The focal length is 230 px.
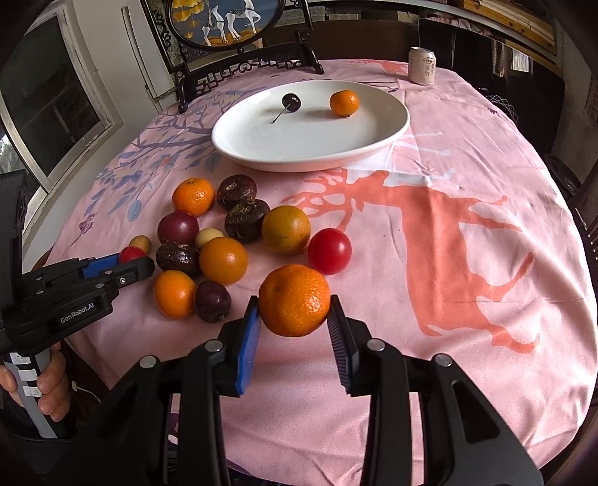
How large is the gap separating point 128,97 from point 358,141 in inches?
59.19

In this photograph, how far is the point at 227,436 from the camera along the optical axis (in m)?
0.100

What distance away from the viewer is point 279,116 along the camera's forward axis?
0.308m

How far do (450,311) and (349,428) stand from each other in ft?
0.330

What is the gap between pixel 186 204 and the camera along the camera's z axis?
199 mm

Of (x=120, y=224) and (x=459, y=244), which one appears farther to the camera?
(x=120, y=224)

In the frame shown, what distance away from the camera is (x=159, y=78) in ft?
3.355

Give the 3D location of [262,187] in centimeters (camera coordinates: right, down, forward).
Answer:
(-3.5, -5.9, 23.2)

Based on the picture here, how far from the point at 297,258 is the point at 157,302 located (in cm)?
11.2

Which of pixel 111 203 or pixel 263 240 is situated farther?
pixel 111 203

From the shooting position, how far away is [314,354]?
13.0 centimetres

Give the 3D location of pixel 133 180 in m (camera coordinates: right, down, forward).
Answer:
(-0.280, -0.110, 0.314)

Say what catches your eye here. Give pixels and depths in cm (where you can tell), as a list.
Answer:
- plate (374,142)
- mandarin (293,300): 10.1 cm

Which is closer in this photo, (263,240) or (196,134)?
(263,240)

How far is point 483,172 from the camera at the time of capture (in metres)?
0.190

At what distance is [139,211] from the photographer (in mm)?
255

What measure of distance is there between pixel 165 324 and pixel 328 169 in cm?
20.7

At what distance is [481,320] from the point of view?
0.117 m
